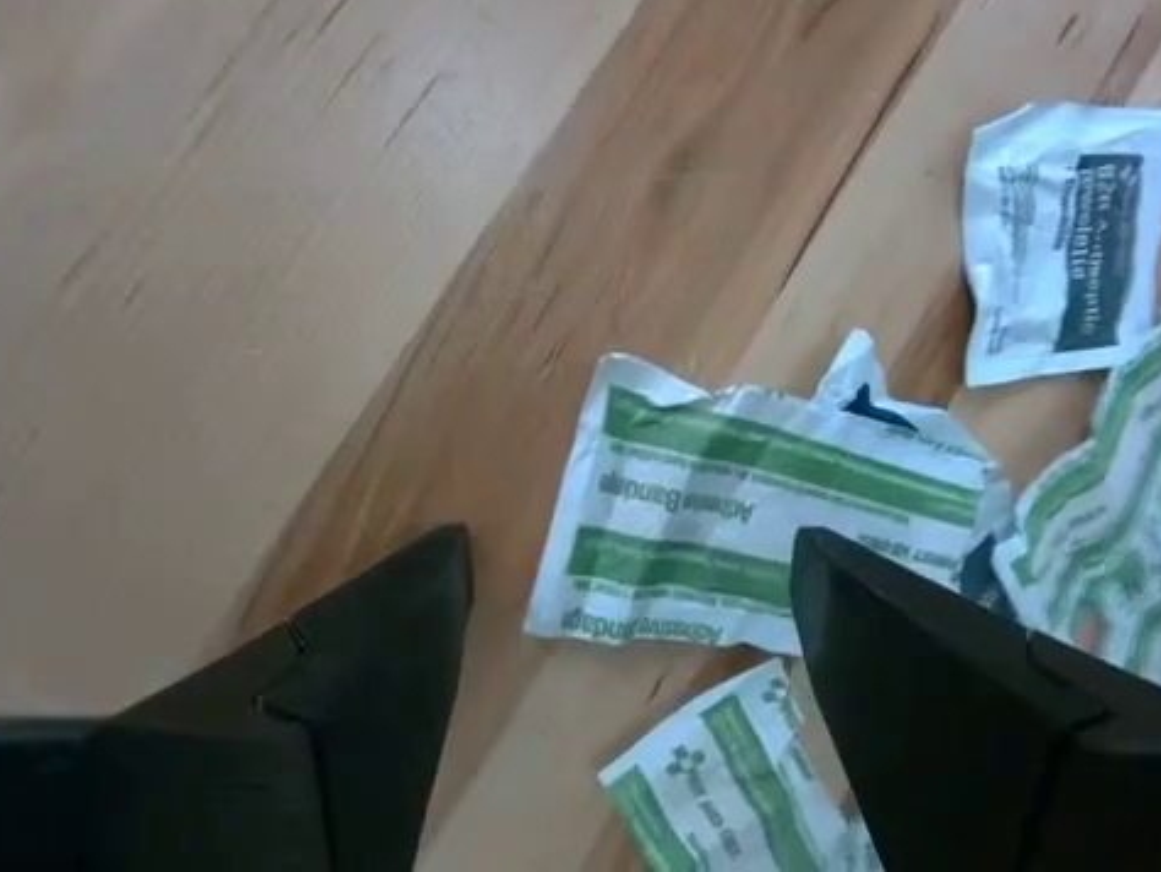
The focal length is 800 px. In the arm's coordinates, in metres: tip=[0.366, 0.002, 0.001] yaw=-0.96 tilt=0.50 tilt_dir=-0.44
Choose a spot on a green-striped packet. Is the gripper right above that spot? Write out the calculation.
Green-striped packet: pixel (706, 469)
Spot straight below the gripper: (634, 576)
Offset right in the picture ≈ 0.008 m
Offset up in the picture ≈ 0.015 m
Picture right, in the arm's axes = (cos(yaw), sin(yaw)) = (cos(-0.96), sin(-0.96)) = (0.574, -0.819)
Picture up, in the arm's axes = (-sin(yaw), cos(yaw)) = (0.819, 0.574)
Move = offset right × picture right + offset up × picture up = 0.008 × (0.574, -0.819) + 0.015 × (0.819, 0.574) = (0.017, 0.002) m
Target = tip + move = (0.366, 0.002) + (0.017, 0.002) = (0.383, 0.004) m
Length of the move = √(0.017² + 0.002²) = 0.017 m
Lined up (within 0.02 m)? 0.017 < 0.02, so yes
